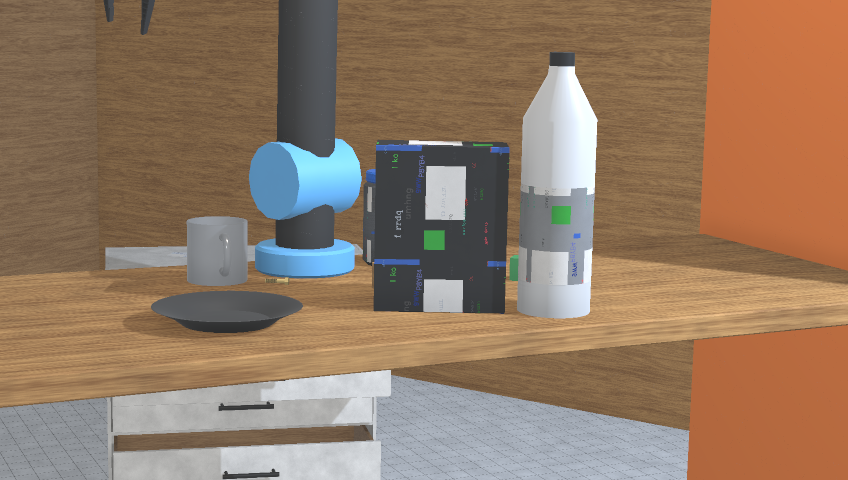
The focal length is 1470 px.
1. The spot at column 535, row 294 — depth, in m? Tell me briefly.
Close to 1.74 m.
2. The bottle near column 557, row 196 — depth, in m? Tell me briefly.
Close to 1.71 m.
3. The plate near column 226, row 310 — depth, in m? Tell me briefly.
Close to 1.72 m.
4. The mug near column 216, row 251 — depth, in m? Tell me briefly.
Close to 1.88 m.
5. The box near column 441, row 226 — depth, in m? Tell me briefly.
Close to 1.74 m.
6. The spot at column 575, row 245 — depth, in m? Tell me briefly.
Close to 1.73 m.
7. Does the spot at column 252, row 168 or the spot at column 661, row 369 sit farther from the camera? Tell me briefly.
The spot at column 661, row 369 is farther.
